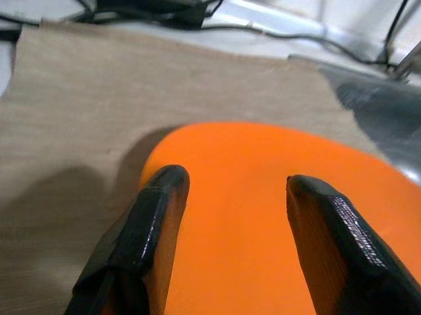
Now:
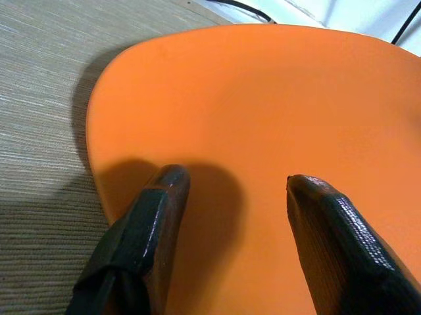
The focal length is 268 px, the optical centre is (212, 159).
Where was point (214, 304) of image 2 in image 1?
out of view
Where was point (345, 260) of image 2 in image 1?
on the gripper
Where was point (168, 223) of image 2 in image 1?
on the gripper
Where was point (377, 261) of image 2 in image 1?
on the gripper
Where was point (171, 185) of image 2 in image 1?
on the gripper
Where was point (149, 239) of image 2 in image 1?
on the gripper
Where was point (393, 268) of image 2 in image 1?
on the gripper
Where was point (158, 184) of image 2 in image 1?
on the gripper
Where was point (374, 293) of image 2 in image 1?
on the gripper
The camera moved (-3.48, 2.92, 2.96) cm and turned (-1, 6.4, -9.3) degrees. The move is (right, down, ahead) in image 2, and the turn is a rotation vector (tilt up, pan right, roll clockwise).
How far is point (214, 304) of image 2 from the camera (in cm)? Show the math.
In image 1: out of view, so can't triangulate
Estimated depth ≈ 8.5 cm
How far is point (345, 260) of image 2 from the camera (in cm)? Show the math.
In image 1: it moves with the camera, so can't triangulate
Estimated depth ≈ 6.1 cm
